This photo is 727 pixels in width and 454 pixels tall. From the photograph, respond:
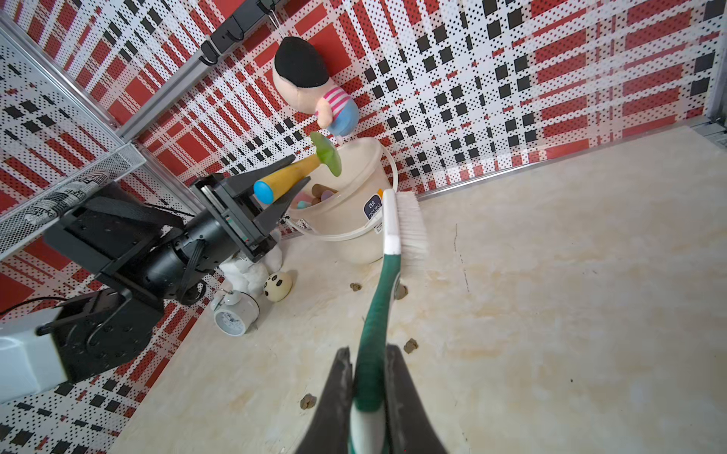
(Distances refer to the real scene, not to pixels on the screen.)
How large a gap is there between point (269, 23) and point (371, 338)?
575 mm

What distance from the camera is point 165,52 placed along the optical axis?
54.1cm

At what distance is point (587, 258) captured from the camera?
0.336 meters

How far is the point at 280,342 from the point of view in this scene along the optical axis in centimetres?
51.1

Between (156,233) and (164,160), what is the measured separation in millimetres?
650

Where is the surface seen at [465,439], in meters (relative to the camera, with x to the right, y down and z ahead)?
(0.107, 0.216, 0.273)

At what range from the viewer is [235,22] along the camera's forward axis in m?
0.447

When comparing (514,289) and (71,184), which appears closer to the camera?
(514,289)

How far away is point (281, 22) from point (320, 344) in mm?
555

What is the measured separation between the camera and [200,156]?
0.725 meters

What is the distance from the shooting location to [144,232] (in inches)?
9.89

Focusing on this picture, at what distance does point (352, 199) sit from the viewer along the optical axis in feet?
1.390

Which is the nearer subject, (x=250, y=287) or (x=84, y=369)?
(x=84, y=369)

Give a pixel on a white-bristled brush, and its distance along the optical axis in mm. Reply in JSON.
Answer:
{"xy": [405, 220], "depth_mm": 174}

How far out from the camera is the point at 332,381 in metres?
0.076

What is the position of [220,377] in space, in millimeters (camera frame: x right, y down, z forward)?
(-304, 299, 530)

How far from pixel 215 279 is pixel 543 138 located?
3.276ft

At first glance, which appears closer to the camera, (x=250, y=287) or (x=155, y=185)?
(x=250, y=287)

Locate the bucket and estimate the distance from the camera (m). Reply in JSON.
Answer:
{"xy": [354, 232], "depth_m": 0.444}
